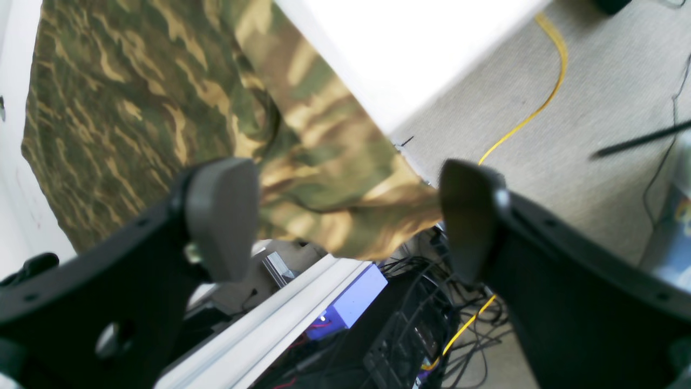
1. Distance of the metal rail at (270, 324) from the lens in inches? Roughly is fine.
It's roughly 14 inches from the lens.
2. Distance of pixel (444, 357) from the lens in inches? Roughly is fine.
It's roughly 32 inches from the lens.
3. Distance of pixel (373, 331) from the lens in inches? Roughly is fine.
It's roughly 28 inches from the lens.
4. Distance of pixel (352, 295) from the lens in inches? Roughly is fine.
It's roughly 17 inches from the lens.
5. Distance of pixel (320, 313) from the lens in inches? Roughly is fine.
It's roughly 16 inches from the lens.
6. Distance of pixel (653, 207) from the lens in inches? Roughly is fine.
It's roughly 26 inches from the lens.
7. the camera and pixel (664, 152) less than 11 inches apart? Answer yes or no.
No.
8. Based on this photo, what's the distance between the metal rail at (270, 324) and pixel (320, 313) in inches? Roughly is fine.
Best guess: 3 inches.
